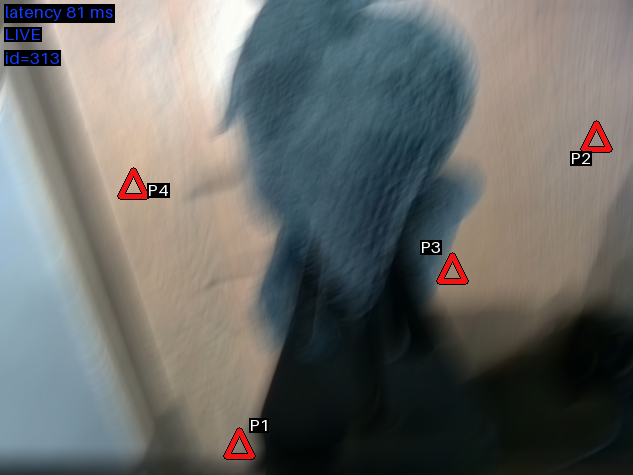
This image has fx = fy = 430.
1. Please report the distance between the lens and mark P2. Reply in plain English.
The distance between the lens and mark P2 is 0.457 m.
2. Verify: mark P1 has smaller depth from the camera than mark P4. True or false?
false
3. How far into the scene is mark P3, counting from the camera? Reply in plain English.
The distance from the camera to mark P3 comes out to 0.523 m.
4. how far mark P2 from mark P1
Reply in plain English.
A straight line from mark P2 to mark P1 would be 0.614 m long.
